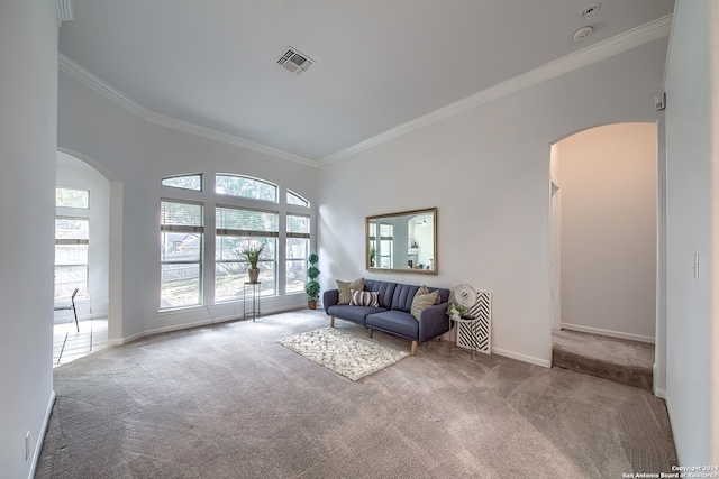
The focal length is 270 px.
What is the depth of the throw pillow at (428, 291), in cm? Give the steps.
Edge pixels: (416, 291), (440, 301)
Actual span ~ 37.1 cm
Apparent span = sqrt((440 - 416)**2 + (301 - 291)**2) = 26 px
Distance from the camera = focal length * actual span / apparent span = 270 * 37.1 / 26 = 385.3 cm
